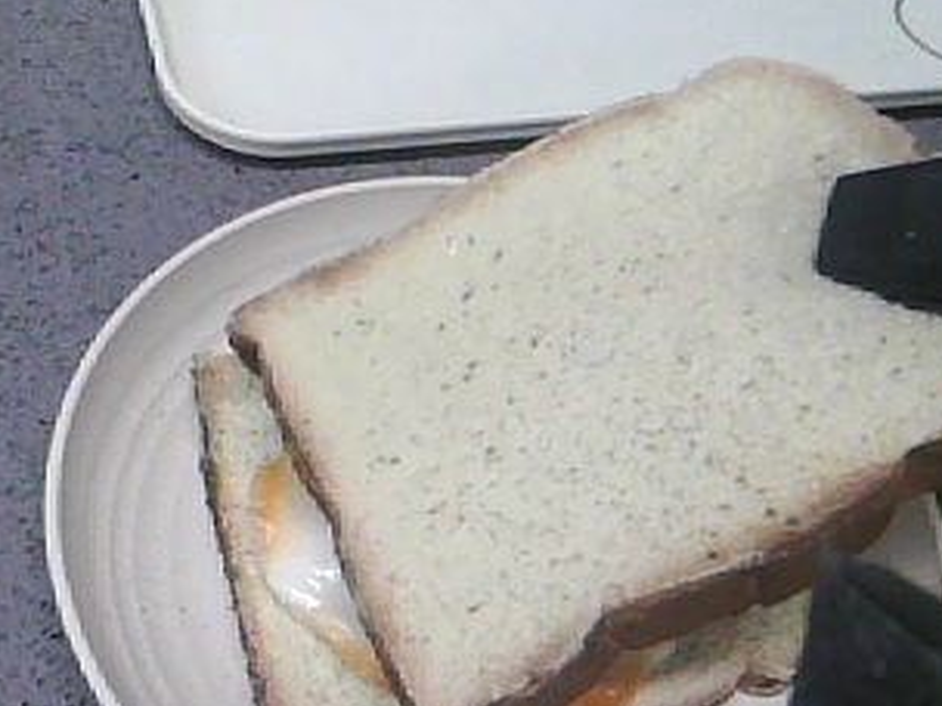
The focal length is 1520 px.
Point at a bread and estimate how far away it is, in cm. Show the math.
Position in the image: (584, 410)
Edges: (506, 162), (754, 605)
Span in the image = sqrt((754 - 506)^2 + (605 - 162)^2) = 508 px
Real span ≈ 10.7 cm
Depth = focal length * real span / span in the image = 1520 * 10.7 / 508 = 32.0 cm
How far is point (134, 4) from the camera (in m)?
0.470
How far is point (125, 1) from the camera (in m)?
0.471
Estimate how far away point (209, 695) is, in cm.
31.7
